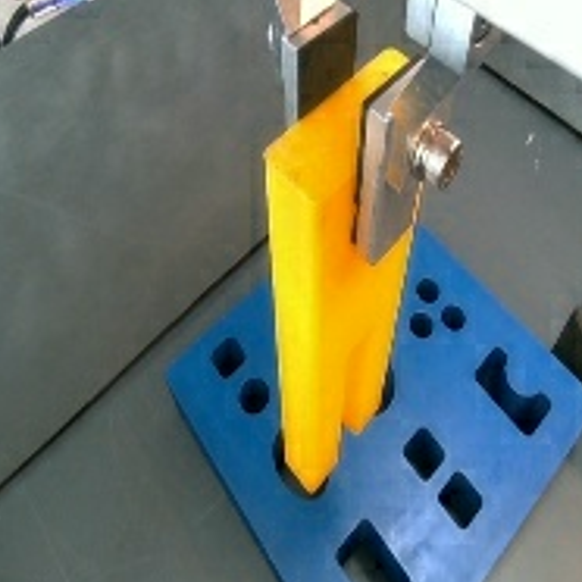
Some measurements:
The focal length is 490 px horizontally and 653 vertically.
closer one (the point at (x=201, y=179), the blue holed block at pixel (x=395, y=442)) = The blue holed block at pixel (x=395, y=442).
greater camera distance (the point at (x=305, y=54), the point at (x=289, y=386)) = The point at (x=289, y=386).
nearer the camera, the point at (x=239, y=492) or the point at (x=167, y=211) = The point at (x=239, y=492).
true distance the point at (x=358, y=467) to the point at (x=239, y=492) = 81 millimeters.
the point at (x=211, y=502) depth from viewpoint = 376 millimeters.
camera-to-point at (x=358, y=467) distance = 330 millimeters.
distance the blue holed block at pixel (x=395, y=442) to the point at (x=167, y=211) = 243 millimeters.
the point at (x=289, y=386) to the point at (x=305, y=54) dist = 100 millimeters.
